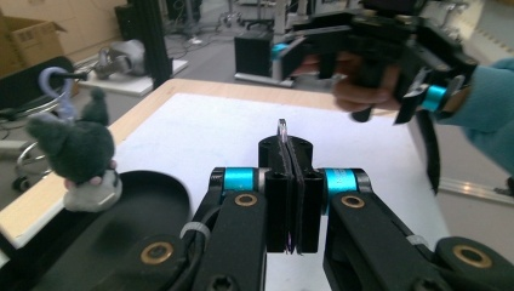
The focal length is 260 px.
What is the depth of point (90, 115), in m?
0.275
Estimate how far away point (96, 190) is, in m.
0.280
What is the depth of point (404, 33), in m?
0.211
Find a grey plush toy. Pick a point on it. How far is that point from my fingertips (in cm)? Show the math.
Where the fingertips would meet: at (279, 162), depth ≈ 11.4 cm
Grey plush toy: at (75, 142), depth ≈ 24.9 cm
Forward = object depth − fingertip depth = 24.9 − 11.4 = 13.5 cm
Right of the fingertips ≈ -18.3 cm
Down from the fingertips ≈ -1.0 cm
Distance = √(forward² + right² + down²) = √(13.5² + (-18.3)² + (-1.0)²) = 22.8 cm
